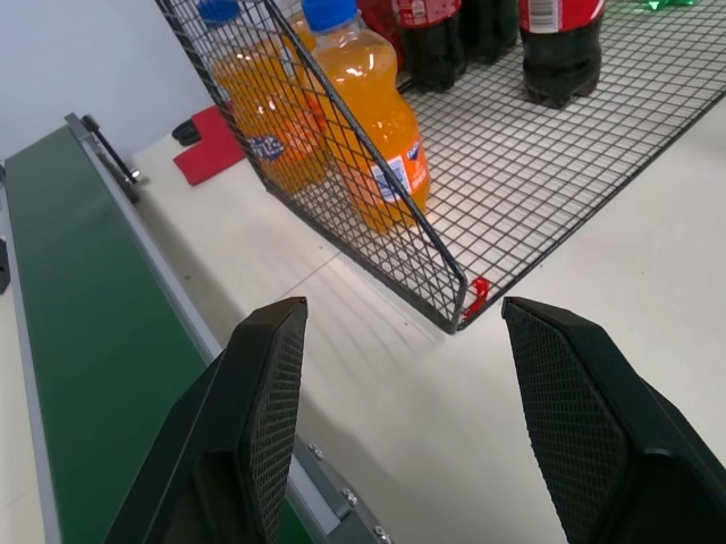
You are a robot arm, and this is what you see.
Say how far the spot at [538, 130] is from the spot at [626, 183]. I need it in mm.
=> 93mm
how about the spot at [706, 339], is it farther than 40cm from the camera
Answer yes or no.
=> No
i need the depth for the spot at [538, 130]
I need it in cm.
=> 36.4cm
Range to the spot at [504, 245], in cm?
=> 29.6cm
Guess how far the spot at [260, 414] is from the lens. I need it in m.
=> 0.065m
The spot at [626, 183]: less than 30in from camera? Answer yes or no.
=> Yes
